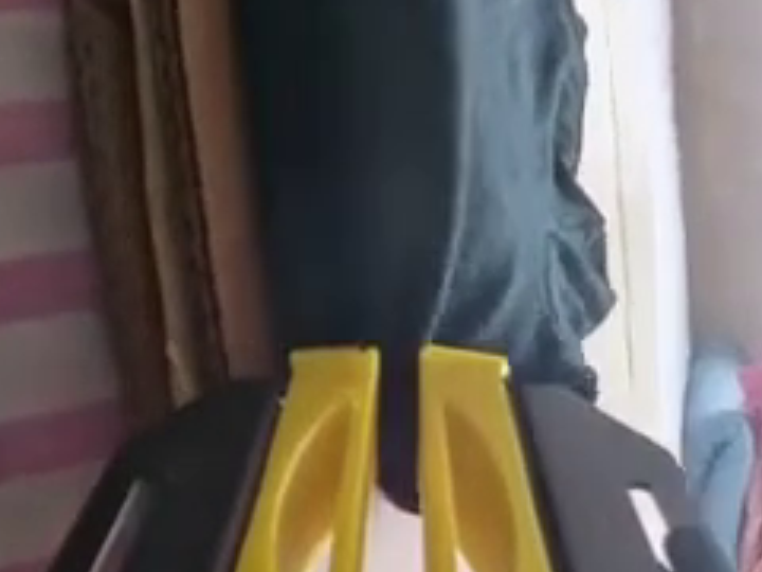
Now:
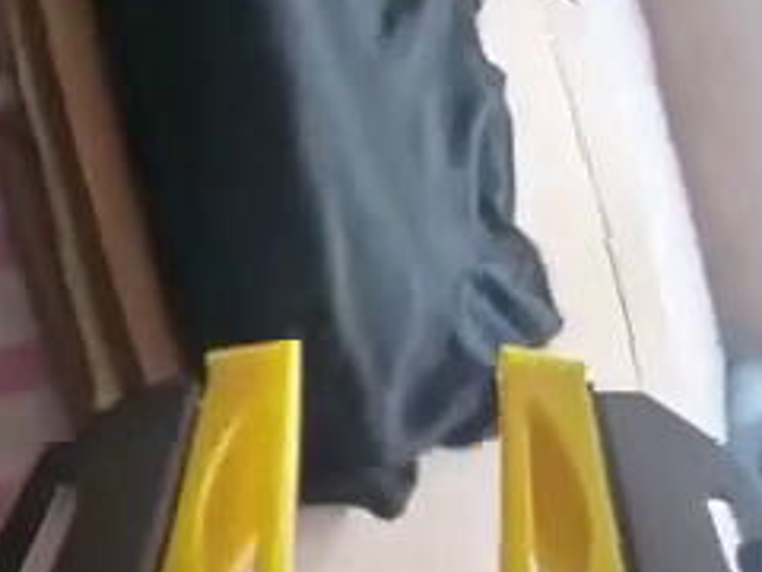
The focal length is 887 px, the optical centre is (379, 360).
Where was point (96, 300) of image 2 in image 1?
[176, 217]
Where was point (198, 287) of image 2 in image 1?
[294, 215]
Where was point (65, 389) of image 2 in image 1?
[114, 317]
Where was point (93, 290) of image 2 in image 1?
[174, 204]
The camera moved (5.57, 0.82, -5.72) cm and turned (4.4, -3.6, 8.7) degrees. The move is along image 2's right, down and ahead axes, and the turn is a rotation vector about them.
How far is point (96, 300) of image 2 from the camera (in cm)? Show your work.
Match in image 1: (176, 217)
Lens distortion: too large to triangulate
Depth ≈ 31.1 cm
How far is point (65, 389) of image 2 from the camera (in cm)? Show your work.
Match in image 1: (114, 317)
Lens distortion: too large to triangulate
Depth ≈ 32.3 cm
